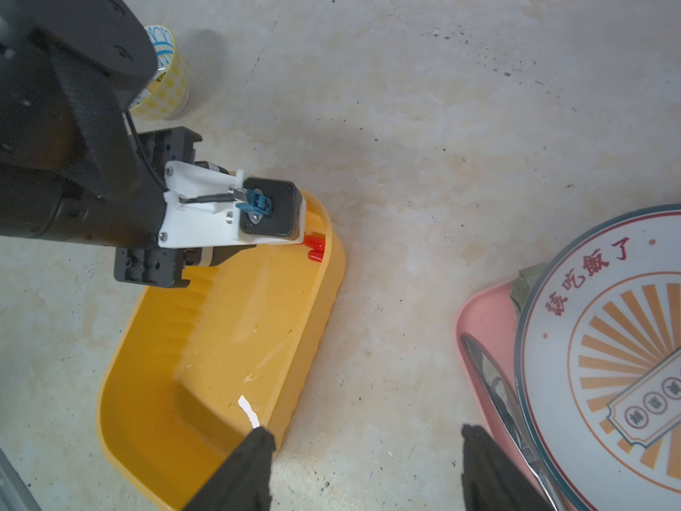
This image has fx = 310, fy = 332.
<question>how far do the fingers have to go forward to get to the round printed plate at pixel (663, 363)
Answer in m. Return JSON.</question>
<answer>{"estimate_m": 0.088}</answer>
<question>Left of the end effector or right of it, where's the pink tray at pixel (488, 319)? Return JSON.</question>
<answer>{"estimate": "right"}</answer>
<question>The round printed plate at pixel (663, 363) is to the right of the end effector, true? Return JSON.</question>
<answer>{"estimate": true}</answer>
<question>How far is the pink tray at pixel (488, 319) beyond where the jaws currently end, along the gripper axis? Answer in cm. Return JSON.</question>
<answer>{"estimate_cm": 13.6}</answer>
